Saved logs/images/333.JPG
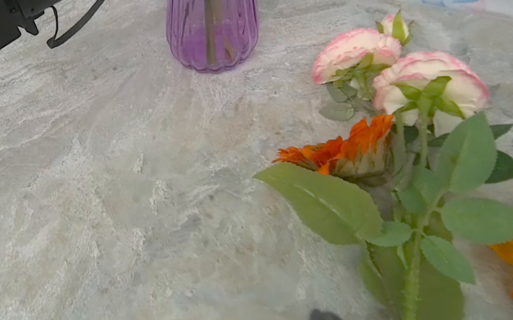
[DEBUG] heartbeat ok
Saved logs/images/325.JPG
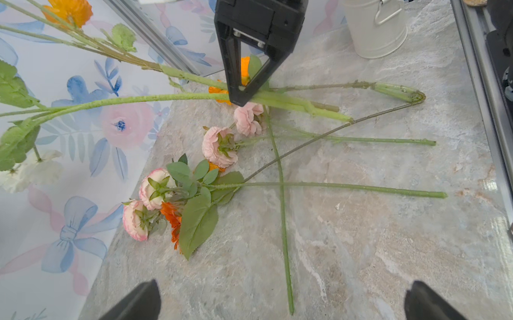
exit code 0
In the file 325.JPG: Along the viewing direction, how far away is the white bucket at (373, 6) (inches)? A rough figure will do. 14
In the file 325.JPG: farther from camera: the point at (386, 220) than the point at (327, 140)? No
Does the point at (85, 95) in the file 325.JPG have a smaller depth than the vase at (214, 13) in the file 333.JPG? No
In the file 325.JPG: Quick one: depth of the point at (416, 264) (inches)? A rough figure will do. 11
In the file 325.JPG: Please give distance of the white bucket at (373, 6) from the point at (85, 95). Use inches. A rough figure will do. 25
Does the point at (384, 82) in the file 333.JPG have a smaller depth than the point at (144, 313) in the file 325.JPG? No
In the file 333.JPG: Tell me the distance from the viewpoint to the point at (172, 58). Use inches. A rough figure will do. 19
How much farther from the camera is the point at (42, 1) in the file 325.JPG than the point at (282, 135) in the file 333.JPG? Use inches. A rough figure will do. 6
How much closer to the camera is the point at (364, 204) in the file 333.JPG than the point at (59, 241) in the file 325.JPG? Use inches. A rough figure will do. 10
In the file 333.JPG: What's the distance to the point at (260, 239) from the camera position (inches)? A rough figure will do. 14
